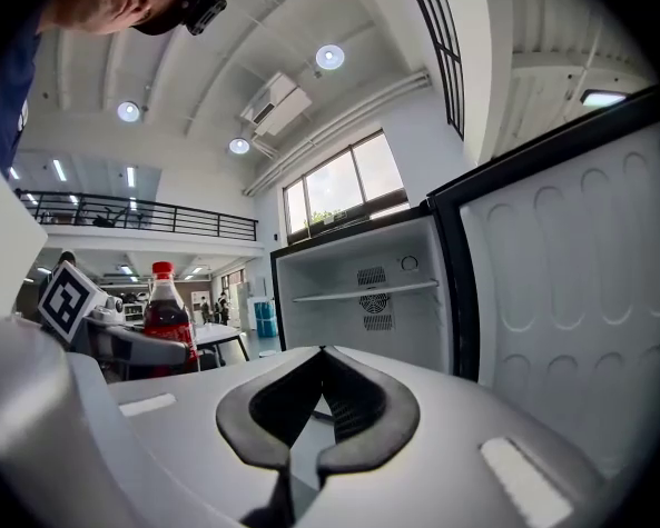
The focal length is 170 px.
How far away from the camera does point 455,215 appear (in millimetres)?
187

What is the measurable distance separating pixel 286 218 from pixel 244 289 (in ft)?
9.103

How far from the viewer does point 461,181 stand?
0.173 m

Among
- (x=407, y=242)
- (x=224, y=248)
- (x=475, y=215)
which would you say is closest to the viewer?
(x=475, y=215)

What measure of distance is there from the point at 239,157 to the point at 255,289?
14.644 feet

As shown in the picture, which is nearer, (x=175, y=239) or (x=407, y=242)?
(x=407, y=242)

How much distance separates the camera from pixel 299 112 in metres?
3.080

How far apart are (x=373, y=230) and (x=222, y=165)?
6192mm

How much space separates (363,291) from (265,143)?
546.3cm

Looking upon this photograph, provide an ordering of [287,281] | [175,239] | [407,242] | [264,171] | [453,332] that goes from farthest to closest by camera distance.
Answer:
[264,171] → [175,239] → [287,281] → [407,242] → [453,332]

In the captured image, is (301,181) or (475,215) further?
(301,181)

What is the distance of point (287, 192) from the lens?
16.297ft

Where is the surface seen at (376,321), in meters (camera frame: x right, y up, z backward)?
(0.145, -0.178, -0.495)

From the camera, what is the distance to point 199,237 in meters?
3.782

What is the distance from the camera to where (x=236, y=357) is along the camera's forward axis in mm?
2502

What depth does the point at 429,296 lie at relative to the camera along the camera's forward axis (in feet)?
1.397

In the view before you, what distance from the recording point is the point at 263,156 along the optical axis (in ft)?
15.609

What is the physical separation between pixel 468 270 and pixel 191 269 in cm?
717.8

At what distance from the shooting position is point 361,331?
0.519 metres

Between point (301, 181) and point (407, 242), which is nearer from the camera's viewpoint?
point (407, 242)

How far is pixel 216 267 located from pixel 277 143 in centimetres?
487.4

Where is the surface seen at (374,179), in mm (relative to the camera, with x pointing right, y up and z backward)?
(978, 1841, -3393)

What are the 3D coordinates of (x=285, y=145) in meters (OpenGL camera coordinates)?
(-1.257, 3.449, -4.168)
